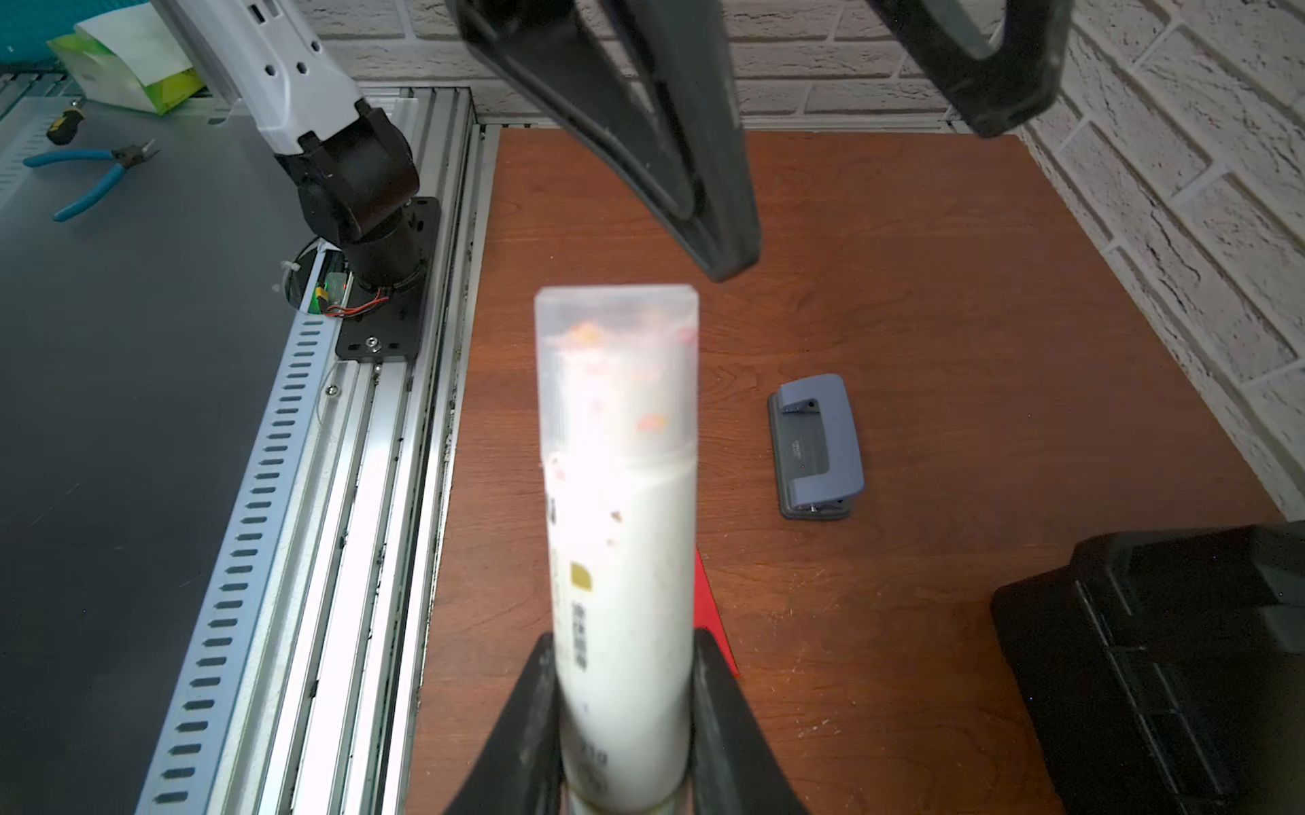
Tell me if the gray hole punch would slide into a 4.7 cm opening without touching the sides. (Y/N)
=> N.
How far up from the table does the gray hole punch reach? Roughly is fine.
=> It's 5 cm tall.
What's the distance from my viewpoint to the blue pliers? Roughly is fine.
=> The blue pliers sits about 53 cm away.
